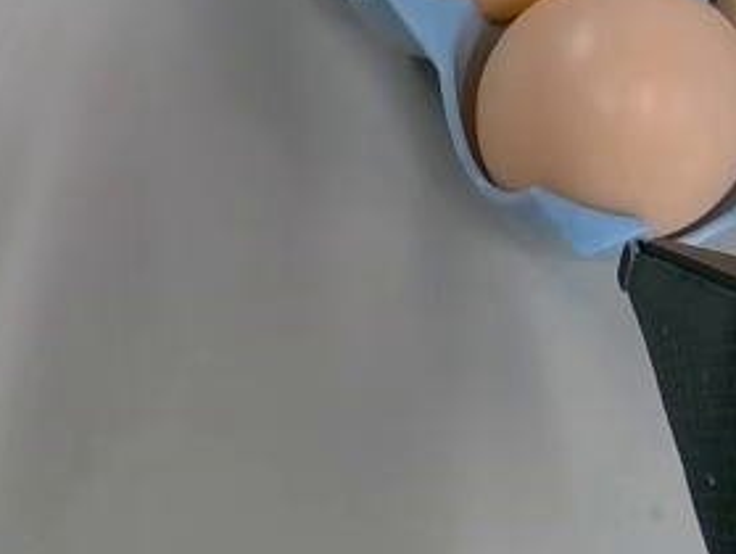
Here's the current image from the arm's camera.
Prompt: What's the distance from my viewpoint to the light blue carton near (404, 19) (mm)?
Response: Its depth is about 169 mm.

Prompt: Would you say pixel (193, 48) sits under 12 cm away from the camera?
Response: No.

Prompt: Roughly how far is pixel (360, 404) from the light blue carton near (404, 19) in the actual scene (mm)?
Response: approx 62 mm

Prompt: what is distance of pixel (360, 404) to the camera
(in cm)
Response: Roughly 16.5 cm from the viewpoint.

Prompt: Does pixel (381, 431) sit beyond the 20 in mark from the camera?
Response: No.

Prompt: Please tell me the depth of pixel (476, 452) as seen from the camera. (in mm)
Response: It's about 163 mm away.

